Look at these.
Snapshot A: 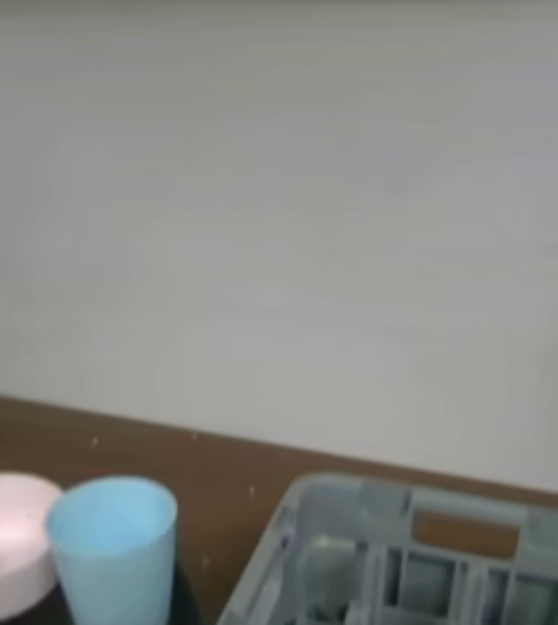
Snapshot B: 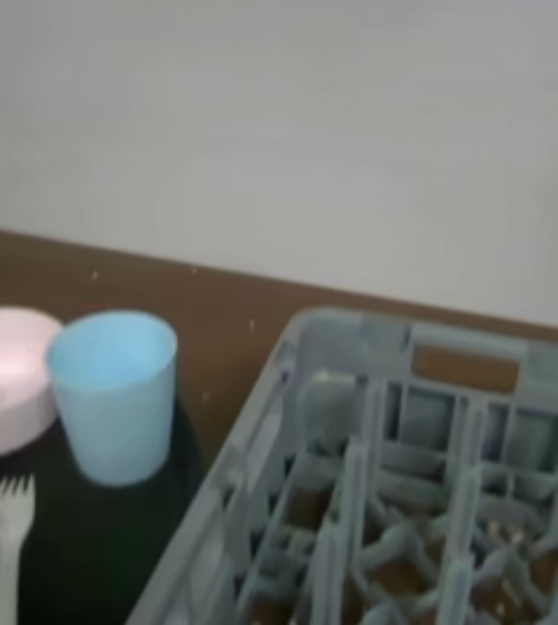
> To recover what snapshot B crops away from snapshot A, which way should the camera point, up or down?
up
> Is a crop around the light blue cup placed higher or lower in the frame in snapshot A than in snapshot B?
lower
